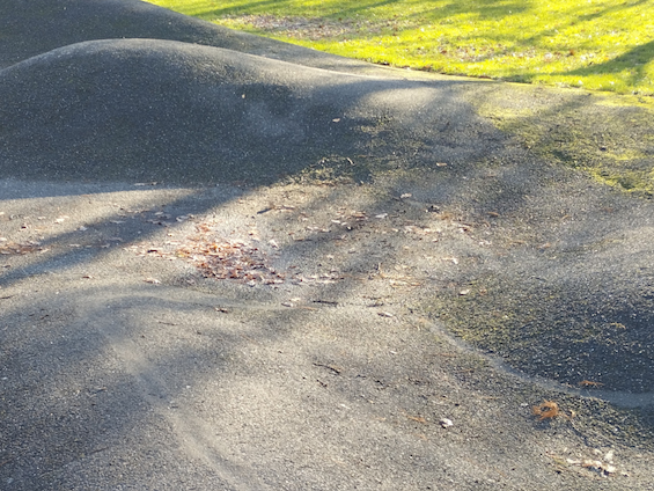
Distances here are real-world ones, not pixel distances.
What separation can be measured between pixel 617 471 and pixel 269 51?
11.9 metres

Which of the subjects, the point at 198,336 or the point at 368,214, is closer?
the point at 198,336

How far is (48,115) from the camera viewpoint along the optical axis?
11.3 metres

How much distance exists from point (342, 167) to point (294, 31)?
32.0 feet

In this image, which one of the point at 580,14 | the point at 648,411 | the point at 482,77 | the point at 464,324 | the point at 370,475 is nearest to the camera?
the point at 370,475

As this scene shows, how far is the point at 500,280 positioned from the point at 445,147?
11.6 feet

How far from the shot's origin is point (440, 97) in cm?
1274

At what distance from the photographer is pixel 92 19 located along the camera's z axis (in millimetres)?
16636

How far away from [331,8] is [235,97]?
1158 cm

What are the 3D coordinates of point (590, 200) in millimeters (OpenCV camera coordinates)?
(2778, -465, 9914)

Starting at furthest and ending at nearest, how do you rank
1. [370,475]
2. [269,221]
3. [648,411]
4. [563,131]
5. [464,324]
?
[563,131] → [269,221] → [464,324] → [648,411] → [370,475]

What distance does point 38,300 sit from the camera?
269 inches

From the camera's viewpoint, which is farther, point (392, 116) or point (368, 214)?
point (392, 116)

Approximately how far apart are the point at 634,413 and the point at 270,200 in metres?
4.99

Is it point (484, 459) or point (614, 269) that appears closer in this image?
point (484, 459)

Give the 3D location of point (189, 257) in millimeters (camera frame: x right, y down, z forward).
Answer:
(-1295, 113, 8266)

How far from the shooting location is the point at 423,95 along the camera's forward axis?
41.8 feet

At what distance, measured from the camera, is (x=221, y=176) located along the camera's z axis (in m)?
10.5

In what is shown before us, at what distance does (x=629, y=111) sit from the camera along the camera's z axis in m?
12.4

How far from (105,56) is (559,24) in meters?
11.4

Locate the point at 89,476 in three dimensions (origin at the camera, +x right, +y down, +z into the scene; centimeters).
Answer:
(-129, 126, 470)

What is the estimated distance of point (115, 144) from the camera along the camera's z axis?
1093 cm

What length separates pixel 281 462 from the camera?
501 centimetres
